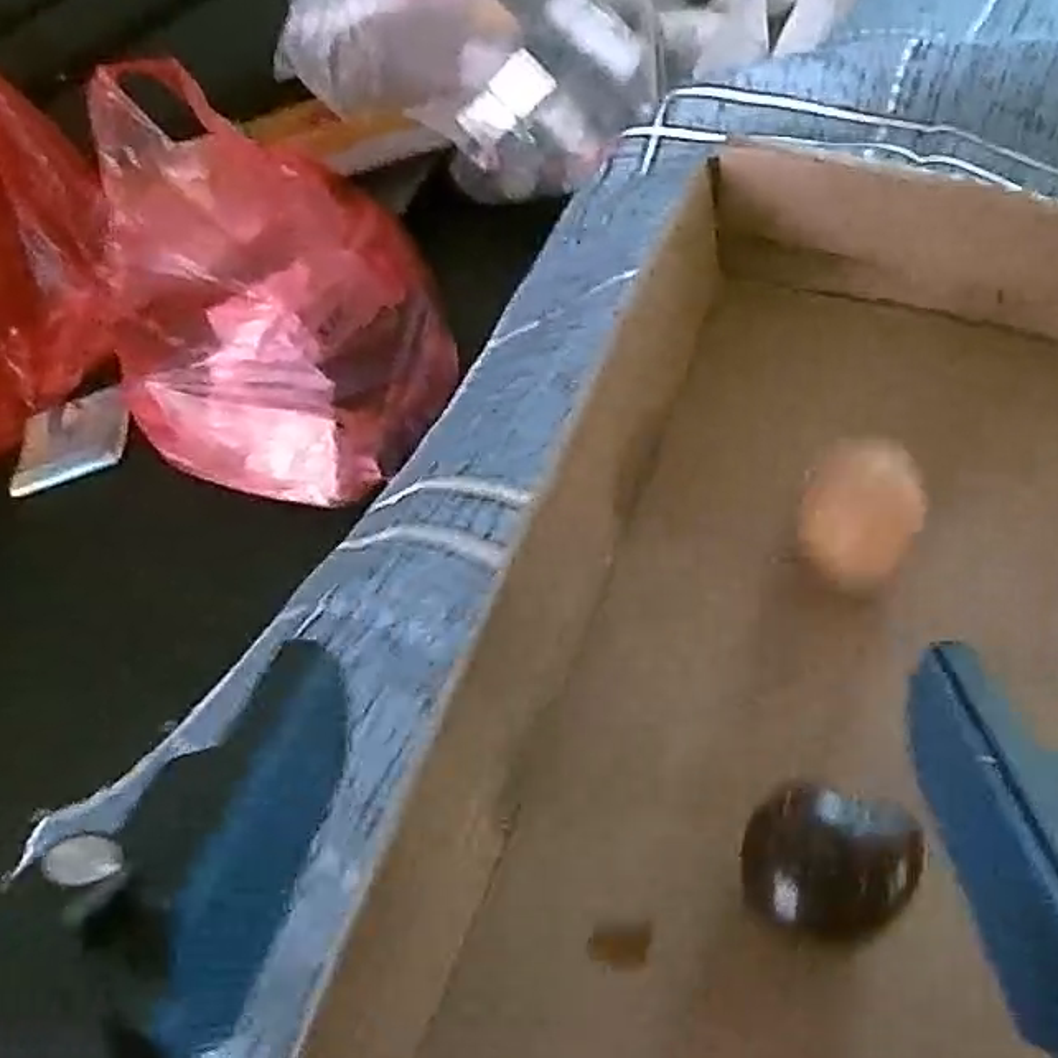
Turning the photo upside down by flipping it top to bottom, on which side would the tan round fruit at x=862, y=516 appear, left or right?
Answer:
Right
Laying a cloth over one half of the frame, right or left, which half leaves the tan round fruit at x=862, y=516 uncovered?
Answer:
Left
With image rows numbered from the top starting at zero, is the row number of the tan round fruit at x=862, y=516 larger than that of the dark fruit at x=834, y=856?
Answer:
No
